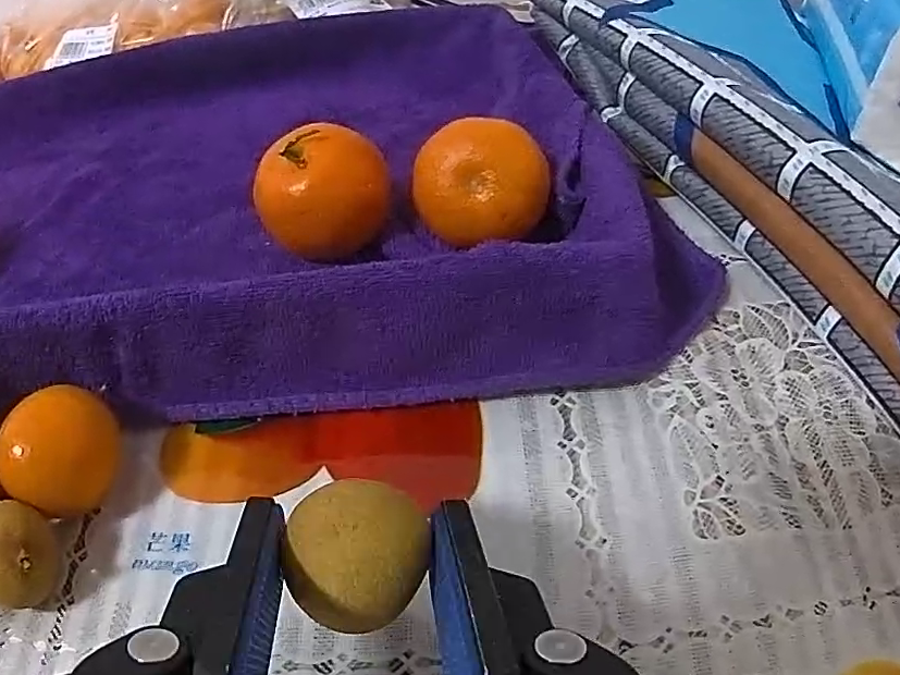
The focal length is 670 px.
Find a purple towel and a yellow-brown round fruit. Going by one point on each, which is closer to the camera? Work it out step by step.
Purple towel: at (171, 175), depth ~ 26.6 cm
Yellow-brown round fruit: at (353, 553), depth ~ 10.3 cm
Compare the depths: 10.3 < 26.6
Closer: yellow-brown round fruit
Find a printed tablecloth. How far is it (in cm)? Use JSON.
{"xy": [672, 480], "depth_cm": 14.5}
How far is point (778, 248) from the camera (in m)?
0.175
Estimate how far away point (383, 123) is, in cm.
26.9
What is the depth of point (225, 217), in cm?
23.5
